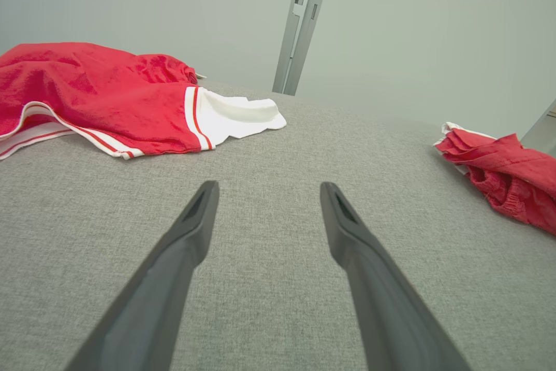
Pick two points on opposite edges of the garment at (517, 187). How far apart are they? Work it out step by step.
Physical size ≈ 7.8 cm
Endpoints: (502, 213), (539, 152)
Size in pixels = sqrt((539 - 502)^2 + (213 - 152)^2) = 71 px
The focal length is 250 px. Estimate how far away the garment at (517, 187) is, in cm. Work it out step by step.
Distance = focal length * physical size / size in pixels = 250 * 7.8 / 71 = 27.5 cm
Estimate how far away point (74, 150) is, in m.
0.233
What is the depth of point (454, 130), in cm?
33.9
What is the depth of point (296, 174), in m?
0.262
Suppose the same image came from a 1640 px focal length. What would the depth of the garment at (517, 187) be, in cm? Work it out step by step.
Distance = focal length * physical size / size in pixels = 1640 * 7.8 / 71 = 180.2 cm
